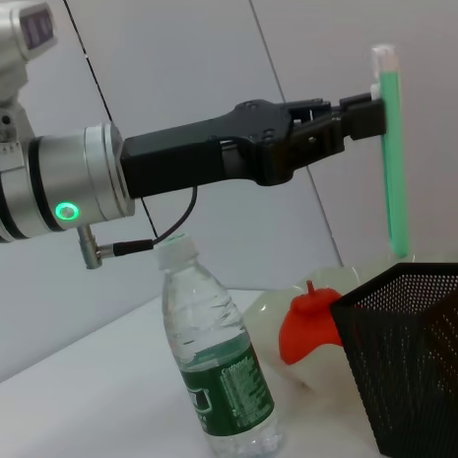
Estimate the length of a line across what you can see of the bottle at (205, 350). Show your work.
True size ≈ 5.8 cm
Endpoints: (176, 362), (248, 335)
Size in pixels = √((248 − 176)² + (362 − 335)²) = 77 px
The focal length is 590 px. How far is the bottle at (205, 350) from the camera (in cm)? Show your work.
Distance = focal length × true size ÷ size in pixels = 590 × 5.8 ÷ 77 = 44.4 cm
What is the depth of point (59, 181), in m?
0.371
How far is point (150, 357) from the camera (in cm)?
75.7
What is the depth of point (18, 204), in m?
0.376
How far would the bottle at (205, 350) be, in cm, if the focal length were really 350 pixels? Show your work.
Distance = focal length × true size ÷ size in pixels = 350 × 5.8 ÷ 77 = 26.4 cm
